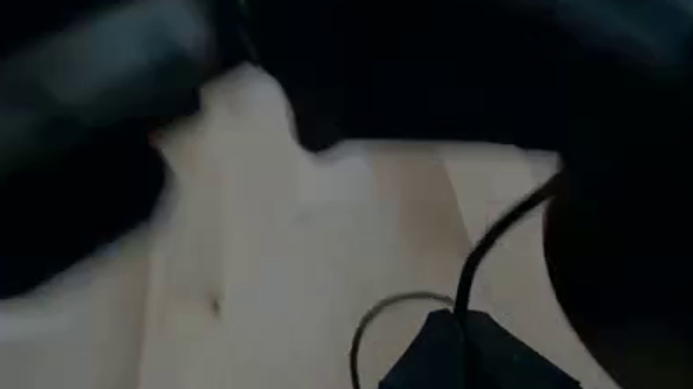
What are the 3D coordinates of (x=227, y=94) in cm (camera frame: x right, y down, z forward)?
(-8.1, -6.8, 41.1)

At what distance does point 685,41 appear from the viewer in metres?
0.074

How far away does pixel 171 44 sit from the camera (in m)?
0.095

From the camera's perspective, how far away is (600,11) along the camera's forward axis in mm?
77

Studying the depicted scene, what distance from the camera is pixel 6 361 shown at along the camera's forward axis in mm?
304

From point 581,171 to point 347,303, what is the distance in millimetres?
204

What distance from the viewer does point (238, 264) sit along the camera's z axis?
0.309 meters

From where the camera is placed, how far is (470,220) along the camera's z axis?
0.957 feet

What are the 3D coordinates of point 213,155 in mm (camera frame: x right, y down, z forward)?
(-82, -24, 371)

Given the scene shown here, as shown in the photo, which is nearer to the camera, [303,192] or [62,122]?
[62,122]

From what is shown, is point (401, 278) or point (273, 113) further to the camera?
point (273, 113)

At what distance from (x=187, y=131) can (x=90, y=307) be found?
0.133 metres

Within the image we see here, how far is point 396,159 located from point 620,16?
256 millimetres

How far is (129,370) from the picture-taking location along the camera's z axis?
28.3cm

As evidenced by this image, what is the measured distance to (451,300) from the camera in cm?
26.5

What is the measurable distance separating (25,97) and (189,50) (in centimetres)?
2.5

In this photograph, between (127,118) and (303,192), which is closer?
(127,118)
